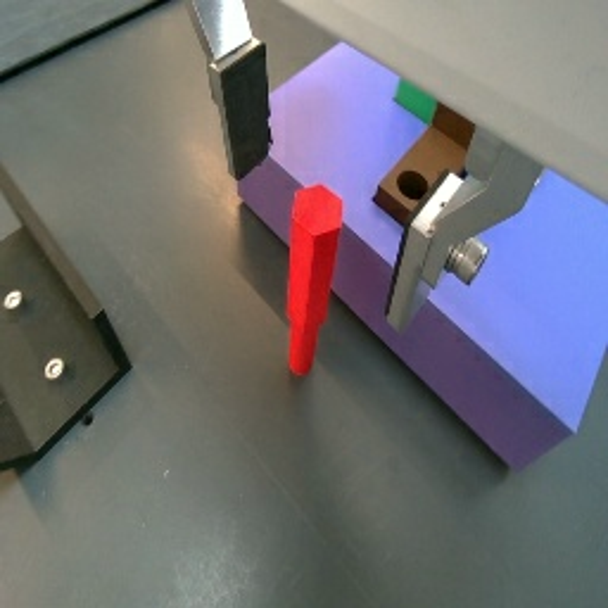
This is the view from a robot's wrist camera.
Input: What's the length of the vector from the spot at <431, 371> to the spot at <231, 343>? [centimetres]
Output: 12.1 cm
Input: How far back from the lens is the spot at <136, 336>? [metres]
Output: 0.232 m
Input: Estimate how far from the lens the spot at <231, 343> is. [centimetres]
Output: 23.4 cm
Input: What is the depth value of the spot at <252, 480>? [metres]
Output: 0.199 m
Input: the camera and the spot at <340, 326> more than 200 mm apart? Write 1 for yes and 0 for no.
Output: 1
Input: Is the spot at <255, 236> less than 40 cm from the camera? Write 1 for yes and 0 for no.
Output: 1
